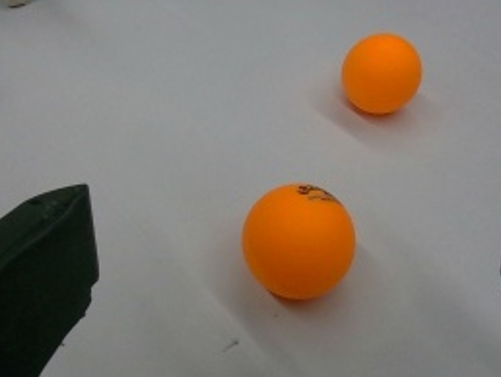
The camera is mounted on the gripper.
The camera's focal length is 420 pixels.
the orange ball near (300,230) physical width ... 0.037 meters.
